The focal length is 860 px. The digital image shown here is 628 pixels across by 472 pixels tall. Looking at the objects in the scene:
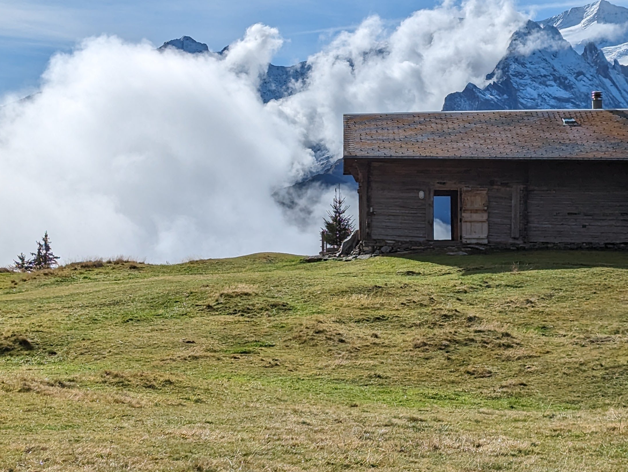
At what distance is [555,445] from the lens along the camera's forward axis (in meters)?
14.2

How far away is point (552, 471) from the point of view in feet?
40.1

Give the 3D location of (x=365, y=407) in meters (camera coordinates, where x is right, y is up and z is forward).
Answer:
(1.09, -3.55, 18.08)

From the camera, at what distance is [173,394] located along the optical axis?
1916 centimetres

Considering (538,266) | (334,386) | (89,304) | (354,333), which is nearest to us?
(334,386)

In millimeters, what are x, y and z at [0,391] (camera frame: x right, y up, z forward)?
(-6131, -3058, 18077)

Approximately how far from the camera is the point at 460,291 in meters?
33.9

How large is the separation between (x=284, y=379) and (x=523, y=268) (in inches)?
786

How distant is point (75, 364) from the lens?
23.2 metres

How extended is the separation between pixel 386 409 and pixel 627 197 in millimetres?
31427

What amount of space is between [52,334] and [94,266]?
2084 cm

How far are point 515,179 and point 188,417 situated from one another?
3283 cm

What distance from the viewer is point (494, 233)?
151ft

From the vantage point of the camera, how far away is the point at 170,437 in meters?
14.2

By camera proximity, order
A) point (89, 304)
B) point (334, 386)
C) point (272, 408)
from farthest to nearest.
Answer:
point (89, 304) → point (334, 386) → point (272, 408)

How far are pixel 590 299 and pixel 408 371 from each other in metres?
11.7

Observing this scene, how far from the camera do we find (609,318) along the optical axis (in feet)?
93.6

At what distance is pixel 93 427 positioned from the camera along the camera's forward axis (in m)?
15.0

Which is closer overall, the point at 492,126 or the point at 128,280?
the point at 128,280

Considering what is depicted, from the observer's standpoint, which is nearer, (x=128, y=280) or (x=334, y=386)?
(x=334, y=386)

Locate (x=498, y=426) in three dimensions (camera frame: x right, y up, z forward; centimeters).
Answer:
(344, -355, 1602)

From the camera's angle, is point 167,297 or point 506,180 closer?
point 167,297

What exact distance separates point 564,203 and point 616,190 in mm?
2838
